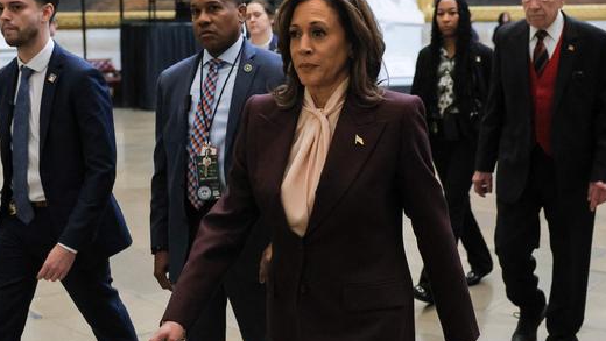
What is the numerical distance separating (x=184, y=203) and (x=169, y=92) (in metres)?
0.44

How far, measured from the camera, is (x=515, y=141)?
4885 millimetres

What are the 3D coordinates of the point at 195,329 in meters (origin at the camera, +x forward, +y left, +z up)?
(3.89, 0.39, -0.58)

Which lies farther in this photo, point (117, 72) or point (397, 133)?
point (117, 72)

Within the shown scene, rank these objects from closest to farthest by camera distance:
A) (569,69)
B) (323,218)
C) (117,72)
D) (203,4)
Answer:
(323,218) < (203,4) < (569,69) < (117,72)

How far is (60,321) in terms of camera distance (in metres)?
5.90

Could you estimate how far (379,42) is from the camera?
2.72 metres

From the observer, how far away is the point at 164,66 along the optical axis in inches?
795

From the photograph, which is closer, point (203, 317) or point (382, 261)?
point (382, 261)

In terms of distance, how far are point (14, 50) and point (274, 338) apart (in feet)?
60.7

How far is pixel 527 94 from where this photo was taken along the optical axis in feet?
15.9

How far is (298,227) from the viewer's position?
8.80 feet

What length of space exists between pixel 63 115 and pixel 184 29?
15999 millimetres

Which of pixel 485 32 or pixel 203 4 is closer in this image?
pixel 203 4

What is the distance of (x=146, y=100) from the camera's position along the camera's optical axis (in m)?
20.1

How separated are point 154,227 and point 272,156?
1.37 m

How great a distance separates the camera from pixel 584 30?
4.80 m

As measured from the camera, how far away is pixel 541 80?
4856mm

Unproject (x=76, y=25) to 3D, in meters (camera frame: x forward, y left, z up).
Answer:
(22.31, 4.76, 3.06)

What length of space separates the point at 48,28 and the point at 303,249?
179 centimetres

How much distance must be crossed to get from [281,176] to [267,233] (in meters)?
1.18

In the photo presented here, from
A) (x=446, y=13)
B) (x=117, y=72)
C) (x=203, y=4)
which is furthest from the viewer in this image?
(x=117, y=72)

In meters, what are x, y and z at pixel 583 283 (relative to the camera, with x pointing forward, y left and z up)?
(4.87, -1.30, -0.52)
